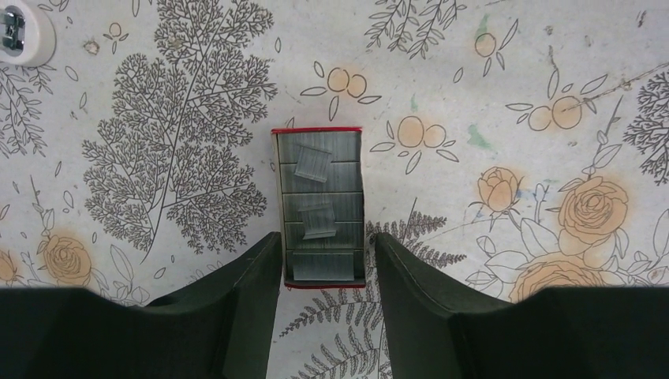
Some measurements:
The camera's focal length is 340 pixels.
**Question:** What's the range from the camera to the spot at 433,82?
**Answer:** Roughly 136 millimetres

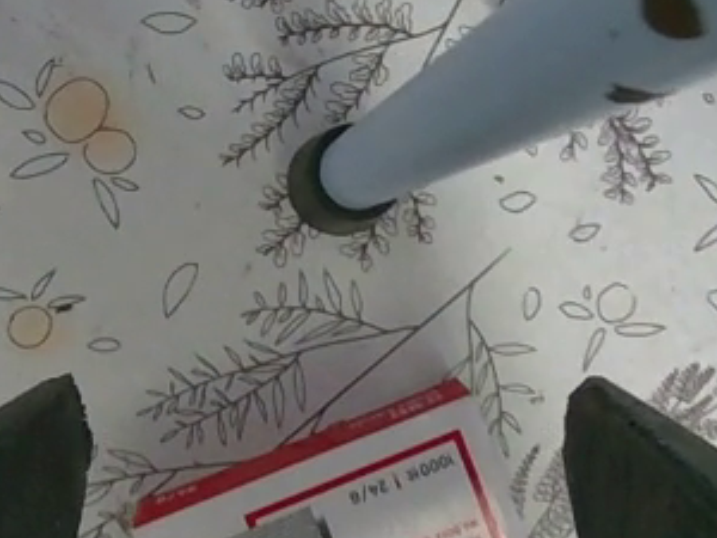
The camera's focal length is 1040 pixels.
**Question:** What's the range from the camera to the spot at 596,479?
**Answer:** Roughly 133 millimetres

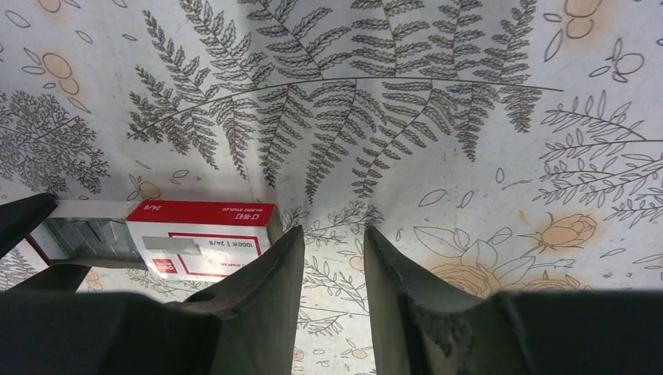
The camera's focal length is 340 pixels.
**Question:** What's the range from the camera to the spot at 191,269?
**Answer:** Roughly 163 millimetres

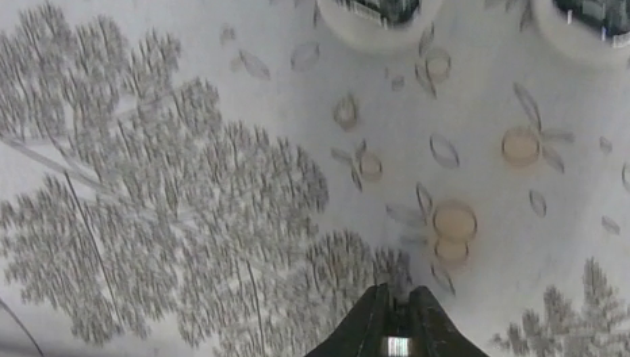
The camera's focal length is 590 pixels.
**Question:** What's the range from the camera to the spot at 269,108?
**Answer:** Roughly 143 millimetres

